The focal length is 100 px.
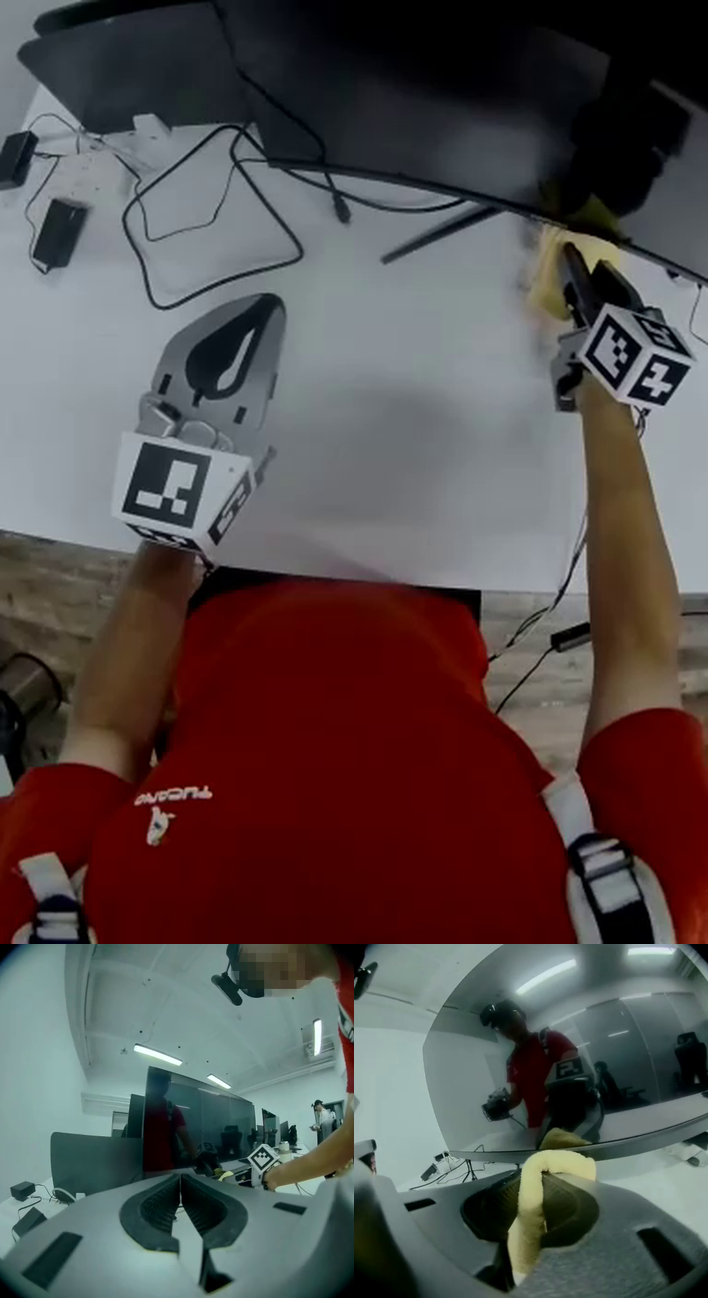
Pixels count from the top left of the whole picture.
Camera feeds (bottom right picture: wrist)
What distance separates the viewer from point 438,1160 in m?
0.487

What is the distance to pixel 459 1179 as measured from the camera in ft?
1.126

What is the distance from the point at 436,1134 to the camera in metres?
0.916

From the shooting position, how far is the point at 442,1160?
0.501 metres
